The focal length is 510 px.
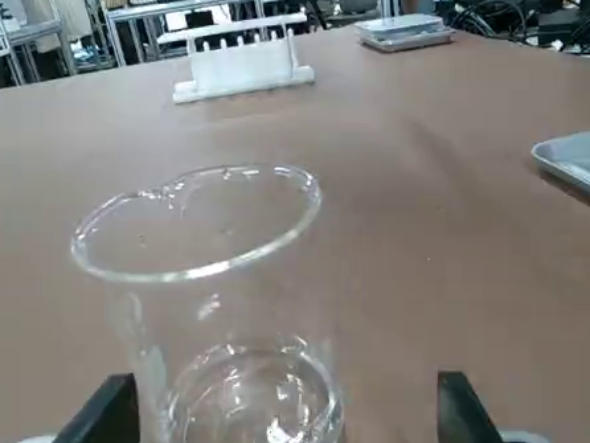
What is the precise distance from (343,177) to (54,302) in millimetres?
230

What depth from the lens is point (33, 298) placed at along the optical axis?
32.8 cm

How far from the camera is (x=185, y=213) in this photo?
0.20 metres

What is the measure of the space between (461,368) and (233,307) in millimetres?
101

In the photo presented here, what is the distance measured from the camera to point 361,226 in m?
0.34

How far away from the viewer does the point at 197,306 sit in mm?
185

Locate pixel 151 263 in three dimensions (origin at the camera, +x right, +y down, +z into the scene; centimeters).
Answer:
(-5.2, 1.5, 18.9)

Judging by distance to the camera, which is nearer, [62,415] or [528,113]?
[62,415]

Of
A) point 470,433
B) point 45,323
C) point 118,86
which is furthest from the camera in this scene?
point 118,86

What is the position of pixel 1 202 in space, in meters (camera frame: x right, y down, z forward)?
(-0.277, -0.018, 0.497)

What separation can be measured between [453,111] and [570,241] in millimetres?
286

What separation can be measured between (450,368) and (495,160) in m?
0.24

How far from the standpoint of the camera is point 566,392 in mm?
197

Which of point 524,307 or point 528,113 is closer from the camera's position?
point 524,307

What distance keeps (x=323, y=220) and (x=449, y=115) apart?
0.820ft

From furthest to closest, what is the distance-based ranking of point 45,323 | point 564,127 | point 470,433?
point 564,127 → point 45,323 → point 470,433

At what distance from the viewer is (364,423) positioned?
0.20m

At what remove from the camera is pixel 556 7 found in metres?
1.00

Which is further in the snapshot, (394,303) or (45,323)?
(45,323)

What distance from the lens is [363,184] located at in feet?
1.33

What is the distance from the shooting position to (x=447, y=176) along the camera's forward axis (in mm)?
394

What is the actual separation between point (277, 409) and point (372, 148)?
321 millimetres

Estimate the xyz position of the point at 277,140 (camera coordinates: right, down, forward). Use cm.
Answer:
(-1.8, -8.6, 54.3)
